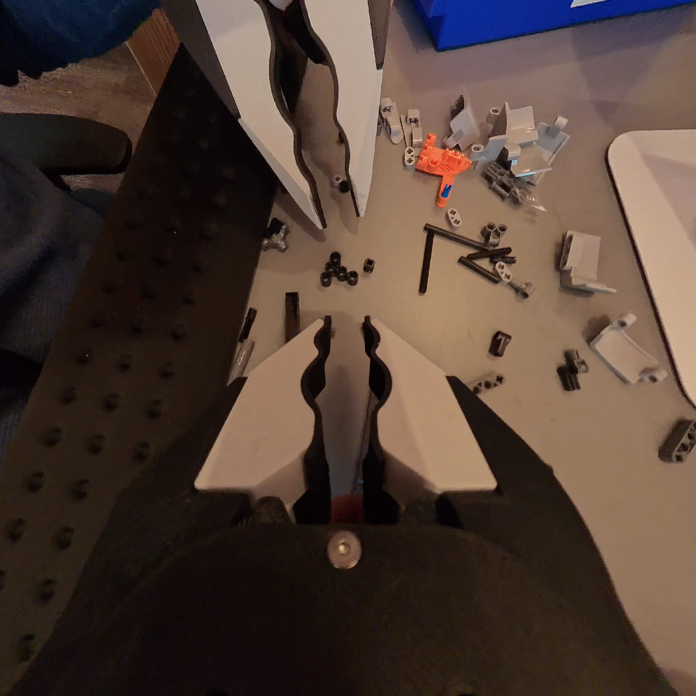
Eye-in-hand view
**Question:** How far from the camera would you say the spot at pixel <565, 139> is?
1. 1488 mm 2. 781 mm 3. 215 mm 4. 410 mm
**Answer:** 3. 215 mm

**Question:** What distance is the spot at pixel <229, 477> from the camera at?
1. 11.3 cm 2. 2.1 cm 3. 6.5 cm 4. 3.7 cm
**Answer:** 3. 6.5 cm

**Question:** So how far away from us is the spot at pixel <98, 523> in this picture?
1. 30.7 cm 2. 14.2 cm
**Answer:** 2. 14.2 cm

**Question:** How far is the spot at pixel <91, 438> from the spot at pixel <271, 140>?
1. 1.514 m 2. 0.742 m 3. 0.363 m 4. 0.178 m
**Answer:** 4. 0.178 m

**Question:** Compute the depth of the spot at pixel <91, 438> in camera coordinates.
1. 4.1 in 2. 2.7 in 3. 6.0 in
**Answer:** 3. 6.0 in

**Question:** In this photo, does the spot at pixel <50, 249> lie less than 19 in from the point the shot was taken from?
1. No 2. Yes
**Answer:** 2. Yes

